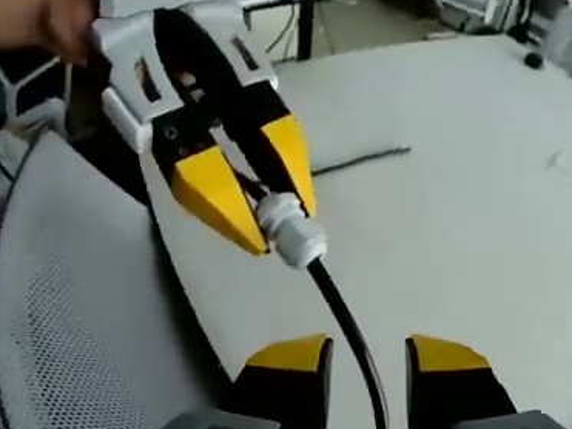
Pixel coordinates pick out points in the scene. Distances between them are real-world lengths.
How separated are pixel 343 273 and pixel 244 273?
3.82 inches

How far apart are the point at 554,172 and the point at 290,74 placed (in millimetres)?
501

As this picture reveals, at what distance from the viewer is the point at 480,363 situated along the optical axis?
0.240ft

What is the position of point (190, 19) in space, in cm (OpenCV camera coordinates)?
(-5.8, -10.3, 15.1)

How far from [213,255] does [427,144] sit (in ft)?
1.095

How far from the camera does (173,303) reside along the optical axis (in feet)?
1.014

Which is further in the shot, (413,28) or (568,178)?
(413,28)

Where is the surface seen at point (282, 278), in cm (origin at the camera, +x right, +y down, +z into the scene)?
(-0.4, 6.2, 31.5)

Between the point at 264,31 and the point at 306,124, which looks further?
the point at 264,31

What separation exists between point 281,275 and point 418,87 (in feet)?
1.472

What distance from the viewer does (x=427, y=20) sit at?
2737 millimetres

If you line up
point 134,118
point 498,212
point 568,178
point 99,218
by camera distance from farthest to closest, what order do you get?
1. point 568,178
2. point 498,212
3. point 99,218
4. point 134,118

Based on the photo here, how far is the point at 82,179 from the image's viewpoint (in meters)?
0.271

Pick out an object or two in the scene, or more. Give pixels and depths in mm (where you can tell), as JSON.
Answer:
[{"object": "gland", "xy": [290, 233], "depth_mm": 130}, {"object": "cable", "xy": [381, 408]}, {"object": "mesh chair", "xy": [84, 321]}]

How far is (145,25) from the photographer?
0.139 meters

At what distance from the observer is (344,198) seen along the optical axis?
1.233ft

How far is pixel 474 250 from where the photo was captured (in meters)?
0.326

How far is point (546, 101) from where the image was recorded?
554 mm
